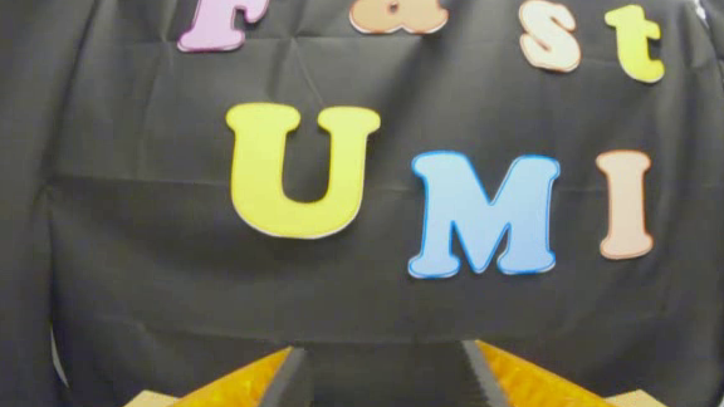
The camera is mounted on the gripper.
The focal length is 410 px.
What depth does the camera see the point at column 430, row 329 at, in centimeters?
~92.9 cm
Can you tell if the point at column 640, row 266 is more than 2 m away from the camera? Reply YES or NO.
NO
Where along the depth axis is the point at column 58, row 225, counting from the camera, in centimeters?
~86.9 cm
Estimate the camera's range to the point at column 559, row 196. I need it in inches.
~36.1 in
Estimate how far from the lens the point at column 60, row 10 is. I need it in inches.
~31.0 in
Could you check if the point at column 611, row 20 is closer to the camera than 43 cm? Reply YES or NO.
NO
